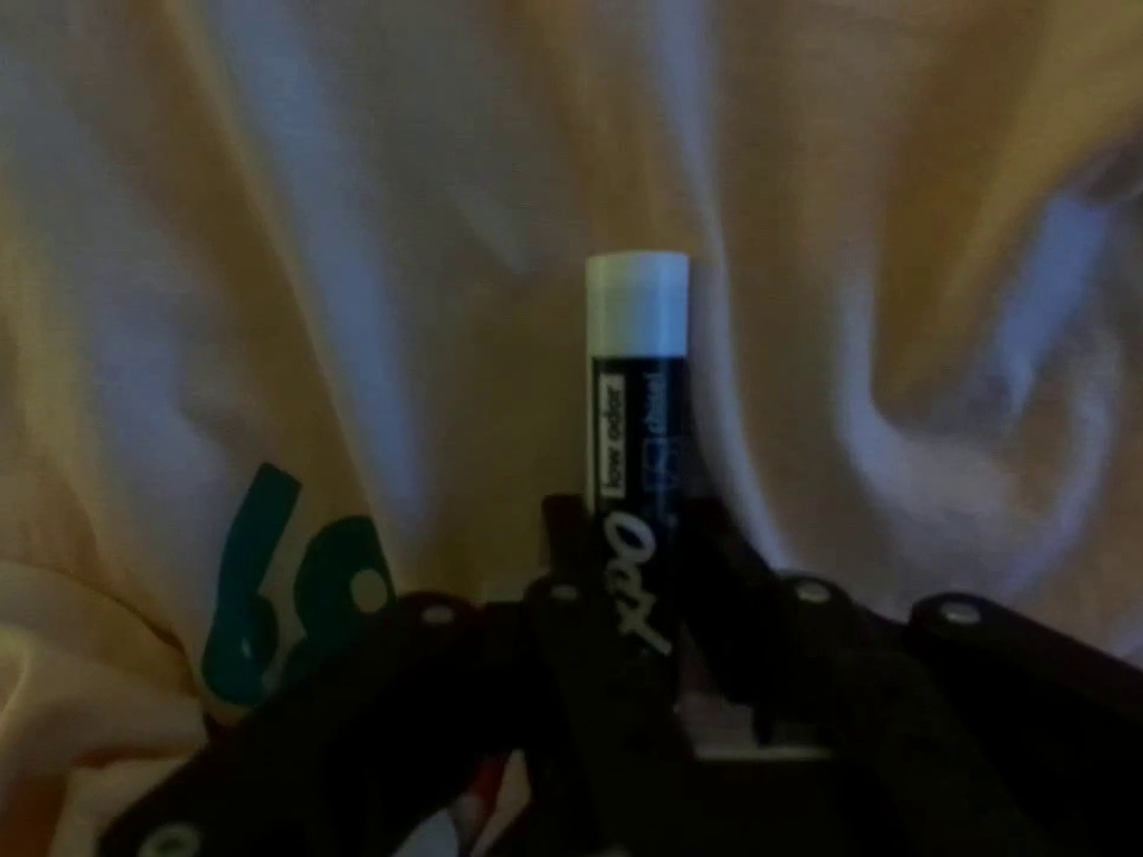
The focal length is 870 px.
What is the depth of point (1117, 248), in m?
0.149
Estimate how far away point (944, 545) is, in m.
0.162
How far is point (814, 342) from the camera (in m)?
0.162
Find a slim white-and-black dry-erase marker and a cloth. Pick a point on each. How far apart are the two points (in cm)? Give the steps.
Slim white-and-black dry-erase marker: pixel (635, 281), depth ≈ 15.5 cm
Cloth: pixel (260, 206), depth ≈ 18.3 cm
Offset in the image plane ≈ 7.6 cm
Depth offset = 18.3 - 15.5 = 2.8 cm
Total distance = √(offset in the image plane² + depth offset²) = √(7.6² + 2.8²) = 8.1 cm
